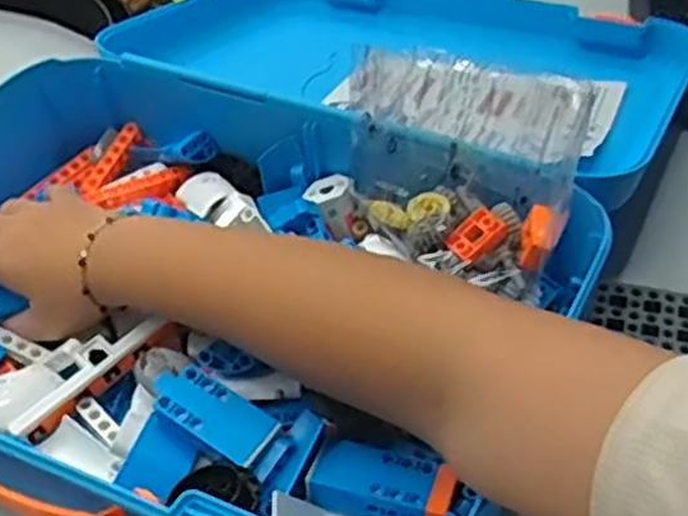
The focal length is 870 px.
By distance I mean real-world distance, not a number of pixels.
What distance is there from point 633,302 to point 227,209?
0.259 meters

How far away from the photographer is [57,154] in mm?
636

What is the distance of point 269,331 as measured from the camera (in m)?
0.401

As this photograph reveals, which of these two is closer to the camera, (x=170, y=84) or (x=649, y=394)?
(x=649, y=394)

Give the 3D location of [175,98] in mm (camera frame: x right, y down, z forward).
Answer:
(-113, -106, 613)

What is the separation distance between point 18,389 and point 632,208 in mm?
490

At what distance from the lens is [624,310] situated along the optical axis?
1.627 feet

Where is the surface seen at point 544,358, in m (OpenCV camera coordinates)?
(0.076, 0.038, 0.323)

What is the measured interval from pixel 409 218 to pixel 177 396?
0.167 metres

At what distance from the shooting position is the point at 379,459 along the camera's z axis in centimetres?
42.5

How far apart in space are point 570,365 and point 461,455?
5.7 centimetres

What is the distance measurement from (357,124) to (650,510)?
1.085 feet

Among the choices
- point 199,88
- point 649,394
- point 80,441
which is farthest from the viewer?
point 199,88

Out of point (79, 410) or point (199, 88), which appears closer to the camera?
point (79, 410)

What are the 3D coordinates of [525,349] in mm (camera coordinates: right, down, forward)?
(70, 36, 328)

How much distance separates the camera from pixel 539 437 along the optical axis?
12.42 inches

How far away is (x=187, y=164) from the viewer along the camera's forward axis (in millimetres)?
607

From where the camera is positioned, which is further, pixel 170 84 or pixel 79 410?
pixel 170 84

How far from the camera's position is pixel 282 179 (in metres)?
0.580

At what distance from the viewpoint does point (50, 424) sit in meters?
0.477

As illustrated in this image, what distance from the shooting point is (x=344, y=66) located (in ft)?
2.355

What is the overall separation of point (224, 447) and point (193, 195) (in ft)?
0.700

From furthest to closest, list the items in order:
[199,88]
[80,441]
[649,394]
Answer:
1. [199,88]
2. [80,441]
3. [649,394]
